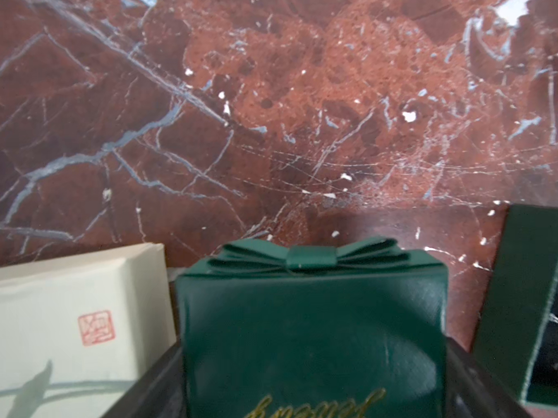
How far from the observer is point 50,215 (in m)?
0.127

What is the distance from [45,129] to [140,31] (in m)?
0.052

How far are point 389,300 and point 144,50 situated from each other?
0.130 m

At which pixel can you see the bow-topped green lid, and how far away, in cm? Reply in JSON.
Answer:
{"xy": [312, 314], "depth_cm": 8.0}

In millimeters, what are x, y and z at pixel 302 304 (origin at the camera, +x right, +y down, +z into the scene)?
(7, 25, 80)

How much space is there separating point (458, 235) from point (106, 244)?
16.3 cm

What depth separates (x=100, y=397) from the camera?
3.75 inches

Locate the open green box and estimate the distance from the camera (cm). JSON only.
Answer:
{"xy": [523, 293], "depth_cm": 11.7}

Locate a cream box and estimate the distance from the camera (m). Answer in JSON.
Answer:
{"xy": [34, 327], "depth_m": 0.093}

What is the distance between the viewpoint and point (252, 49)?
0.402 ft

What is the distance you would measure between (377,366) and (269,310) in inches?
1.37

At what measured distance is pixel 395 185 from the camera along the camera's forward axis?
0.424 ft

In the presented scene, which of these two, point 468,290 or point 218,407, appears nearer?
point 218,407

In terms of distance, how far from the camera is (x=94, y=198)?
5.01 inches

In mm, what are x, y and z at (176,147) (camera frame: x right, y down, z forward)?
(-42, -25, 126)

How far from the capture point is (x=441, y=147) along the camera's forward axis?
128mm

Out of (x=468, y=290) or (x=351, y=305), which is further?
(x=468, y=290)

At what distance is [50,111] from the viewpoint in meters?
0.124

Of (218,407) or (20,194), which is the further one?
(20,194)

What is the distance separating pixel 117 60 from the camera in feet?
0.401
